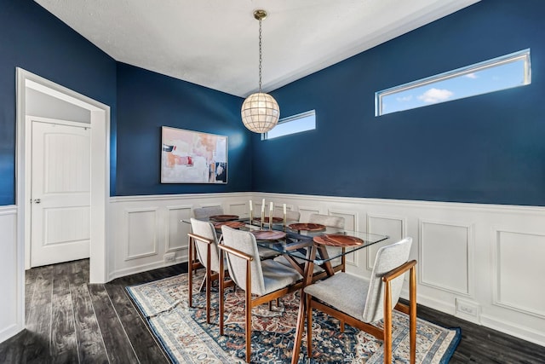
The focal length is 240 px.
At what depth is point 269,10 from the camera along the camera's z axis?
228cm

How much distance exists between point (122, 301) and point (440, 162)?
140 inches

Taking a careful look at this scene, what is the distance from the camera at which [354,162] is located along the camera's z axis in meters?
3.11

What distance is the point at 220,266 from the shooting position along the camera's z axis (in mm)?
2023

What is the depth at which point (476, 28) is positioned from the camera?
7.17ft

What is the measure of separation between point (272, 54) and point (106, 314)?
3.39 meters

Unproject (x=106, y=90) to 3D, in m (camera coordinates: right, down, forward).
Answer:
(-2.08, -1.15, 3.05)

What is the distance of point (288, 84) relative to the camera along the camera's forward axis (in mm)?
4012

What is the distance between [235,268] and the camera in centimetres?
186

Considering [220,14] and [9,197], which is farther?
[220,14]

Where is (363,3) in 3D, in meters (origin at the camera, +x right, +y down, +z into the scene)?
(0.82, -1.62, 2.20)

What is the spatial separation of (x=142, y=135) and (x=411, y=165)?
3493 millimetres

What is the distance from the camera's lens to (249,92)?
4430mm

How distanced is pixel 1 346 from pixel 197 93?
358 cm

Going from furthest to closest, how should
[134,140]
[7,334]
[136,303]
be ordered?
[134,140]
[136,303]
[7,334]

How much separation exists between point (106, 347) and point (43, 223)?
2.77 meters

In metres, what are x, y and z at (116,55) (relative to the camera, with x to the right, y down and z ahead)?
(-2.00, -1.61, 3.10)

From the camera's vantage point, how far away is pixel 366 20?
7.98 ft

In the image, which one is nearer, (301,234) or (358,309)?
(358,309)

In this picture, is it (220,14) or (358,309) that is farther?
(220,14)

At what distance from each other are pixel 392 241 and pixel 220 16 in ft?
9.78

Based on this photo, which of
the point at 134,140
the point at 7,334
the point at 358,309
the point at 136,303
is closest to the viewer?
the point at 358,309

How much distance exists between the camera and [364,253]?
9.87 feet
